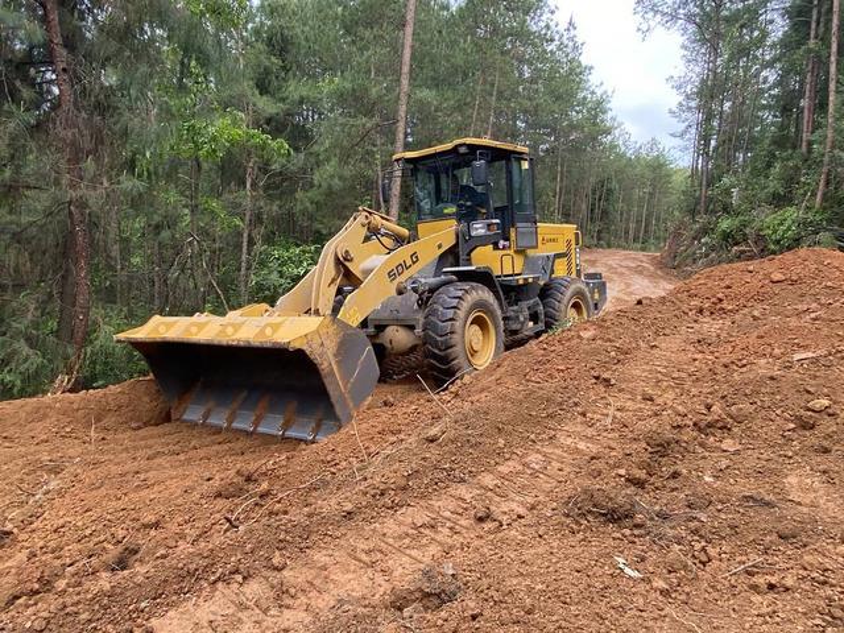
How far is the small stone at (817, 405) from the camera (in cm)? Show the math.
Opposite edges: (806, 407), (831, 403)
Actual span ≈ 16.9 cm
Apparent span = √((831 - 806)² + (407 - 403)²) = 25 px
Focal length ≈ 590 px
Depth = focal length · actual span / apparent span = 590 · 16.9 / 25 = 398.8 cm
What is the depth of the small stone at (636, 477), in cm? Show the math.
Opposite edges: (623, 474), (650, 481)
Actual span ≈ 15.6 cm
Apparent span = √((650 - 623)² + (481 - 474)²) = 28 px
Depth = focal length · actual span / apparent span = 590 · 15.6 / 28 = 328.7 cm
